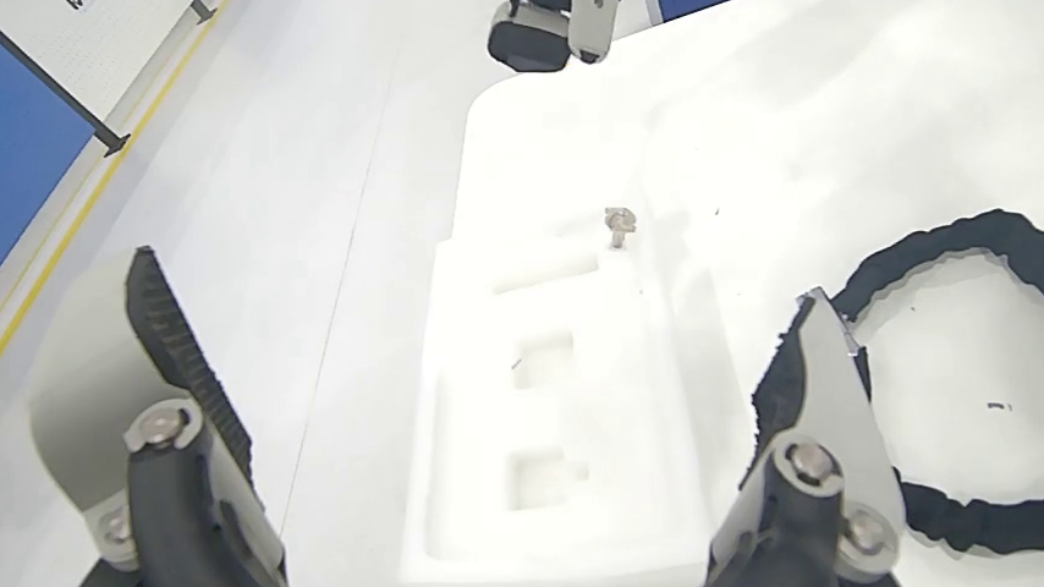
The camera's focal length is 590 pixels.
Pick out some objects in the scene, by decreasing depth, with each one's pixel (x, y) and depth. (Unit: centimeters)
1. small metal part: [621, 221]; 49.4 cm
2. small metal part: [868, 544]; 7.6 cm

